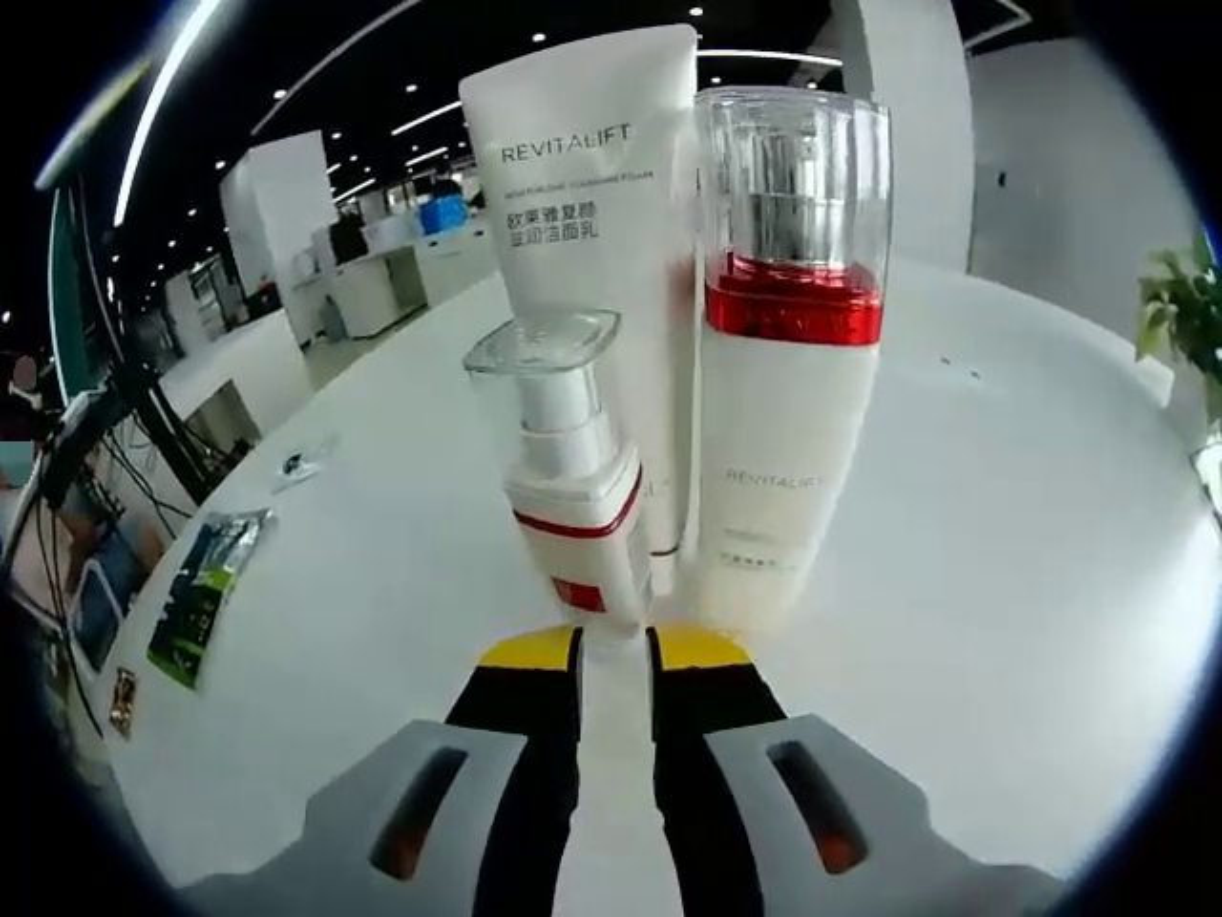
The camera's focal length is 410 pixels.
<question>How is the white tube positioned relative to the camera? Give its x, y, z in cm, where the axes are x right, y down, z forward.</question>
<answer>(-0.4, -4.8, 7.9)</answer>
